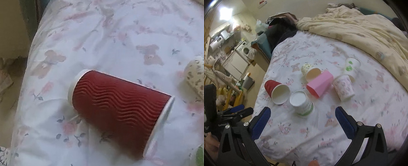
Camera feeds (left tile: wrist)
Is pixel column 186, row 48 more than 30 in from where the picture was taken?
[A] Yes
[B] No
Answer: B
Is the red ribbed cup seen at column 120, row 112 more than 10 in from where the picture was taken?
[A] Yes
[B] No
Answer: B
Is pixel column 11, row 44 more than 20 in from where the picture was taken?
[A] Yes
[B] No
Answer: A
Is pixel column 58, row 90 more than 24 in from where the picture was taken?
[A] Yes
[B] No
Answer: B
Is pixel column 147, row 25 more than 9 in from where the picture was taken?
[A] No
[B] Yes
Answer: B
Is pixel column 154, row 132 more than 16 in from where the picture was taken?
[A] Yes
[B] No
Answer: B
